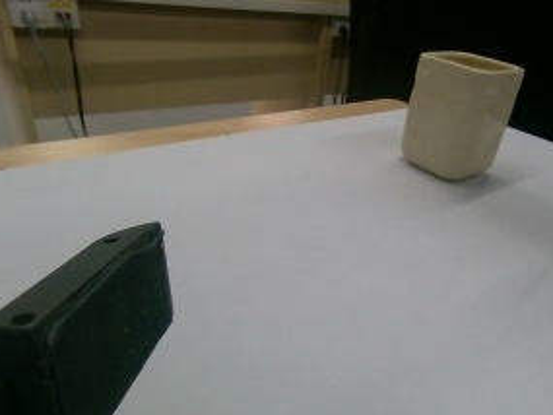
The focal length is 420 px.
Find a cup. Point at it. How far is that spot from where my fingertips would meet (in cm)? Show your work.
Where the fingertips would meet: at (369, 260), depth ≈ 11.4 cm
Cup: at (466, 82), depth ≈ 37.0 cm
Ahead = object depth - fingertip depth = 37.0 - 11.4 = 25.6 cm
Right of the fingertips ≈ 10.7 cm
Down from the fingertips ≈ -14.0 cm
Straight-line distance = √(ahead² + right² + down²) = √(25.6² + 10.7² + (-14.0)²) = 31.1 cm
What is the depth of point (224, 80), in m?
1.702
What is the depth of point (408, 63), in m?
1.399
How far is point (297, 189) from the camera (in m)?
0.366
